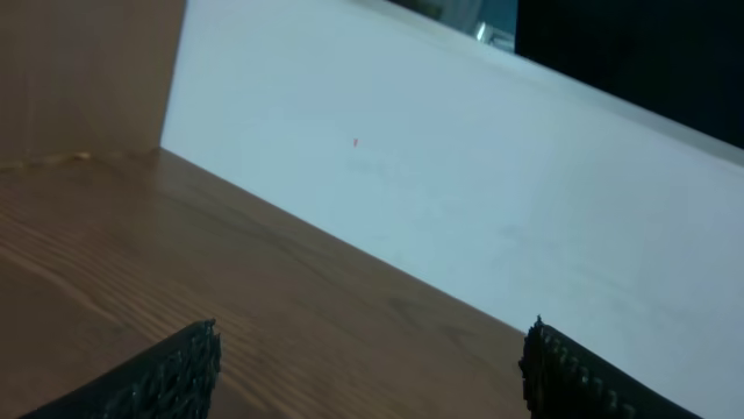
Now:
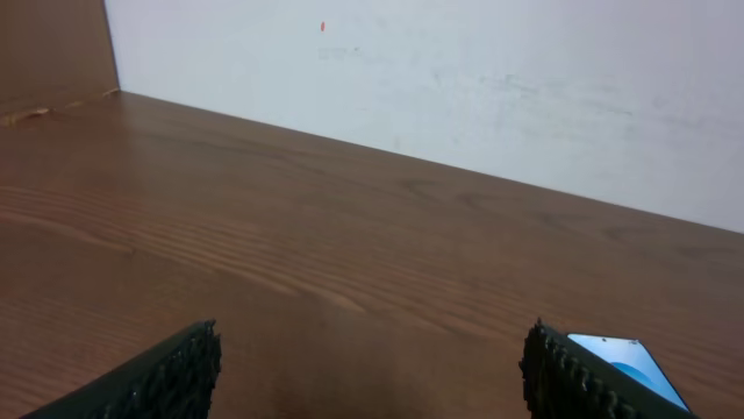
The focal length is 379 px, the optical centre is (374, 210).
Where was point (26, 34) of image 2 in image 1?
[99, 92]
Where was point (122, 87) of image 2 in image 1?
[162, 145]
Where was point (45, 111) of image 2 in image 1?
[88, 156]
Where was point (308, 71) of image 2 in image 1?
[333, 176]
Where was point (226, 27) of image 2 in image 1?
[271, 121]
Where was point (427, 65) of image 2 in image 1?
[440, 199]
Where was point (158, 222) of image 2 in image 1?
[156, 299]
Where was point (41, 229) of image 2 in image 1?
[47, 283]
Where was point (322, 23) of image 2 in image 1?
[355, 139]
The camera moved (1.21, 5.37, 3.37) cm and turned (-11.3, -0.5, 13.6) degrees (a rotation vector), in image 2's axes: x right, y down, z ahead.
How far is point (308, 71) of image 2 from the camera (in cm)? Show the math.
Same point in image 1: (333, 176)
Lens distortion: small
Without the rotation = (333, 176) rotated by (11.3, 0.5, -13.6) degrees = (319, 110)
Disparity in y = 110 - 71 = 39 px
Pixels from centre = 110 - 210 = -100 px
Depth = (focal length · move down - pixels from centre · move ahead) / disparity = (379 · 5.37 - (-100) · 3.37) / 39 = (2035.23 - (-337)) / 39 = 2372.23 / 39 = 60.8 cm
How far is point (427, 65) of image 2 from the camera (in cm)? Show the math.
Same point in image 1: (440, 199)
Lens distortion: small
Without the rotation = (440, 199) rotated by (11.3, 0.5, -13.6) degrees = (432, 107)
Disparity in y = 107 - 65 = 42 px
Pixels from centre = 107 - 210 = -103 px
Depth = (focal length · move down - pixels from centre · move ahead) / disparity = (379 · 5.37 - (-103) · 3.37) / 42 = (2035.23 - (-347.11)) / 42 = 2382.34 / 42 = 56.7 cm
